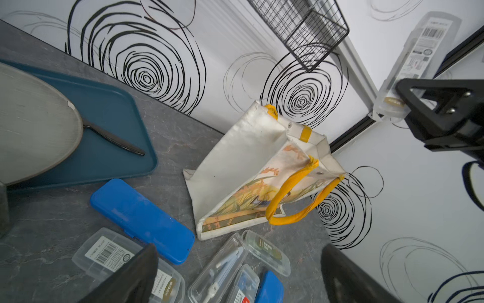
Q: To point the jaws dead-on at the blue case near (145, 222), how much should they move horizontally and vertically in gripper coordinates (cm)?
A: The in-plane displacement from the gripper axis to the blue case near (145, 222) amounts to 14.3 cm to the left and 11.4 cm down.
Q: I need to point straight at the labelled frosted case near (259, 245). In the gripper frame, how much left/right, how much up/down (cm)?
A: Aligning the claw with the labelled frosted case near (259, 245) in gripper coordinates takes 4.2 cm to the right and 24.9 cm down.
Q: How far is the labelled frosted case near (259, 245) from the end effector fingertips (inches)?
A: The distance from the fingertips to the labelled frosted case near (259, 245) is 12.3 in.
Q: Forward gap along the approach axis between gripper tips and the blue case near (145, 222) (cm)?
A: To be level with the blue case near (145, 222), the gripper must still advance 12.1 cm.
